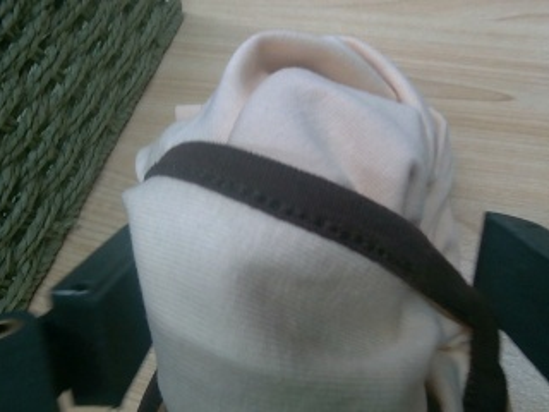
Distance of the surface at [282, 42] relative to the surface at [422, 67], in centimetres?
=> 9.9
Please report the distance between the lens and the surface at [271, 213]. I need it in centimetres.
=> 5.2
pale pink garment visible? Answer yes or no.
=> yes
